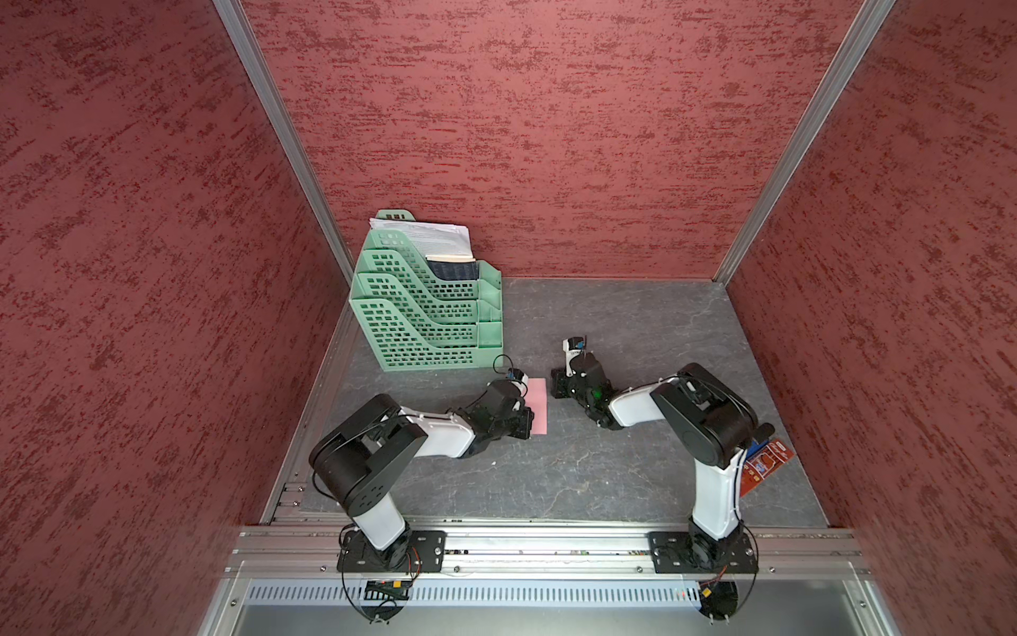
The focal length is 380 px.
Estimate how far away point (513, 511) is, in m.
0.807
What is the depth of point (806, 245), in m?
0.905
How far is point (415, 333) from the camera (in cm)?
89.9
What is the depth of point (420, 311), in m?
0.956
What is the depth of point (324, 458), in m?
0.473
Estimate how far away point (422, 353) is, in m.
0.975
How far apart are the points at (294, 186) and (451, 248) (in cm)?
40.8
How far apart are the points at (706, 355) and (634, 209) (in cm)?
45.1
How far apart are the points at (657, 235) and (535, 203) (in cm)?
38.8
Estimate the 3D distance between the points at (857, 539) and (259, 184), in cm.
144.2
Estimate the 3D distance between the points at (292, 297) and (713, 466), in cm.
95.6
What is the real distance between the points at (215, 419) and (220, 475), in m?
0.107
